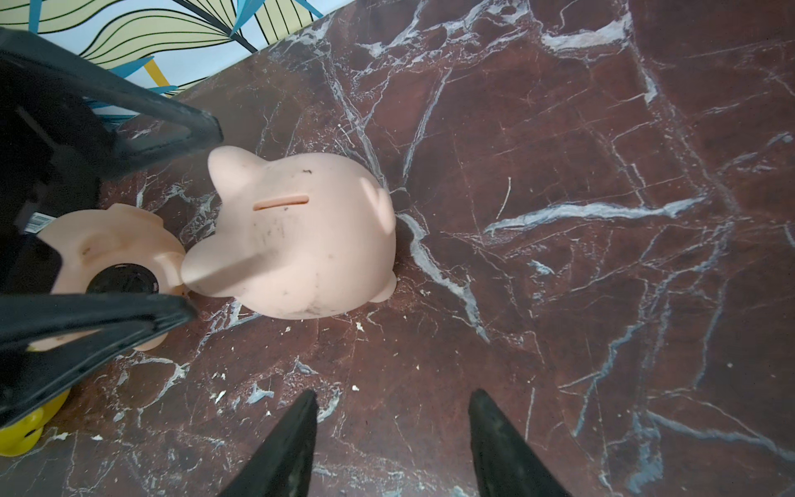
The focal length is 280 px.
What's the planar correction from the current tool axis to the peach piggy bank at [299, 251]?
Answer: Left 47 mm, then up 22 mm
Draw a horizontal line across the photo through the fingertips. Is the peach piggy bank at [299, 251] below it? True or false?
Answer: False
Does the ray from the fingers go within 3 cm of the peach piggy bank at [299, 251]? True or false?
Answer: False
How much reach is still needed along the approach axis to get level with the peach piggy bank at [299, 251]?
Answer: About 62 mm
